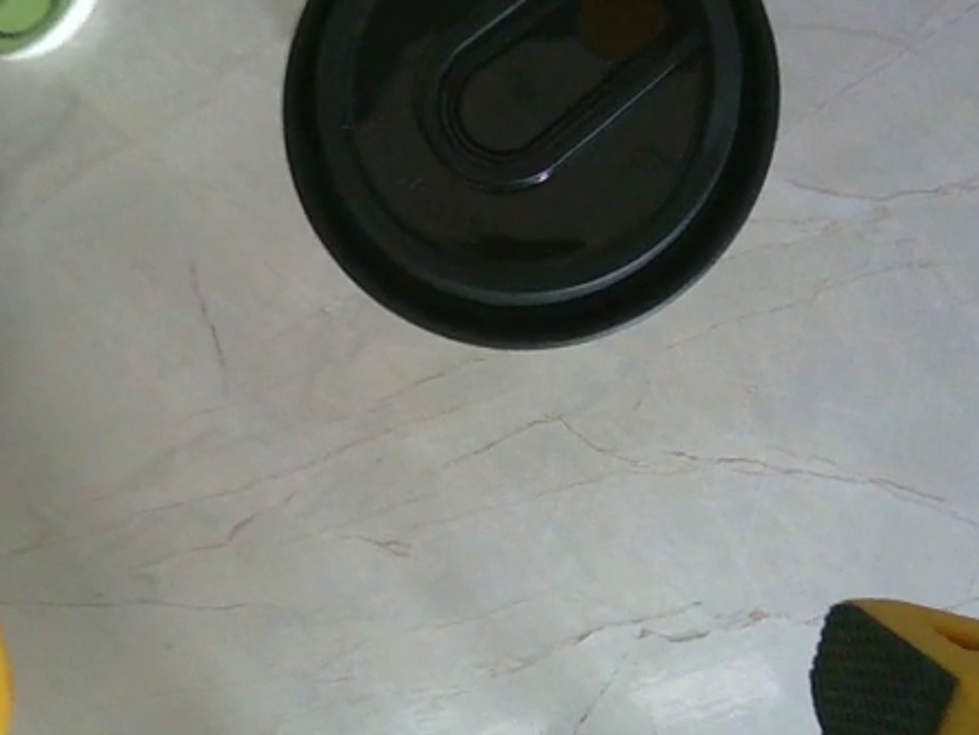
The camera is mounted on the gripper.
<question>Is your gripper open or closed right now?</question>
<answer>The gripper looks open, with a wide gap between its two sides.</answer>
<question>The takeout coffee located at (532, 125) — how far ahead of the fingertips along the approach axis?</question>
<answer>approximately 8.0 cm</answer>
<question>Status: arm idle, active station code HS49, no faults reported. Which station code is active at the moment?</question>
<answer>HS49</answer>
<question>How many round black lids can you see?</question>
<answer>There is one round black lid.</answer>
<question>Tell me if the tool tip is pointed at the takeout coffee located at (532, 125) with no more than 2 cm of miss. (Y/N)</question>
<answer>N</answer>
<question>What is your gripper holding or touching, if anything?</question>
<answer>Nothing</answer>
